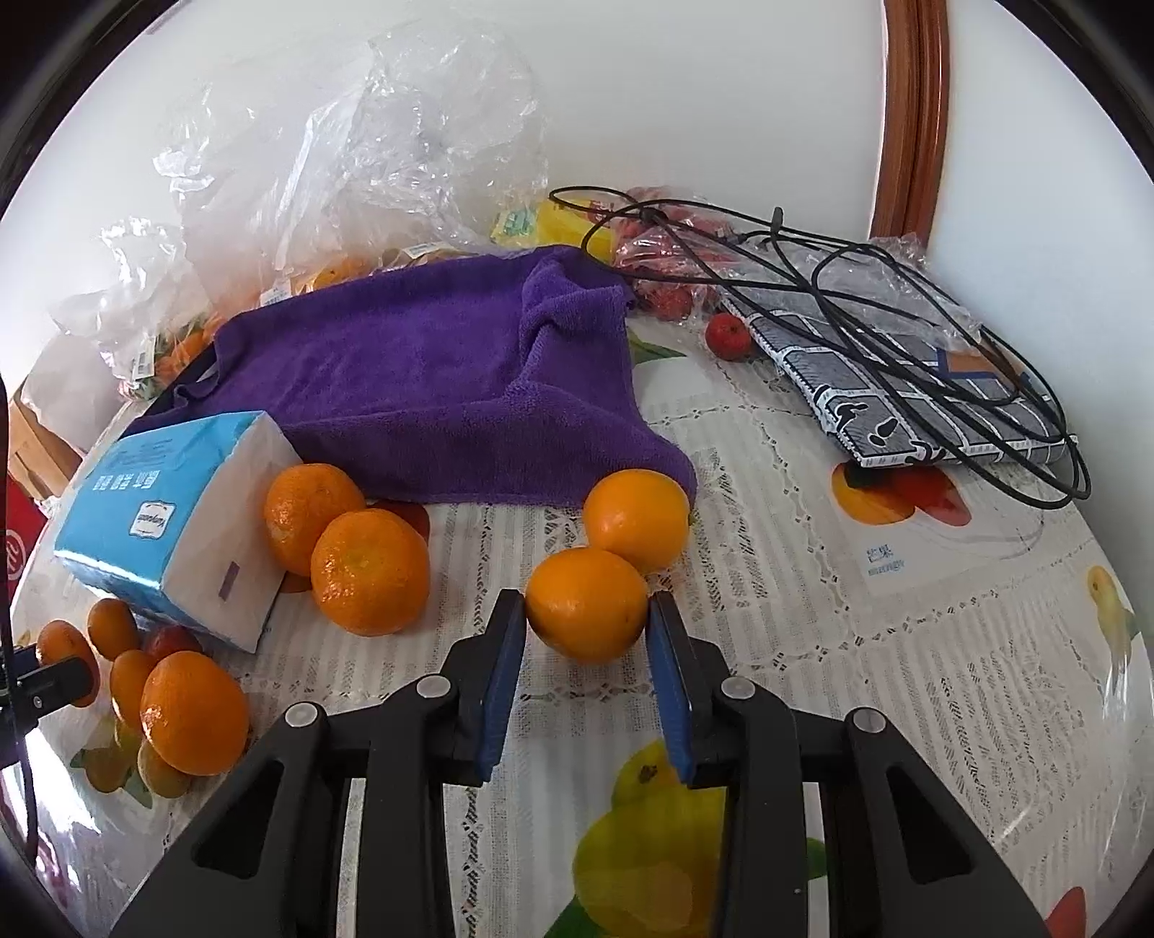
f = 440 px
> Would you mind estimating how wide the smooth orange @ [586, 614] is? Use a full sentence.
From the image, the width of the smooth orange @ [586, 614] is estimated at 3.2 cm.
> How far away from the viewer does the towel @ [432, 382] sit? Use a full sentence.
From the lens, the towel @ [432, 382] is about 23.5 cm away.
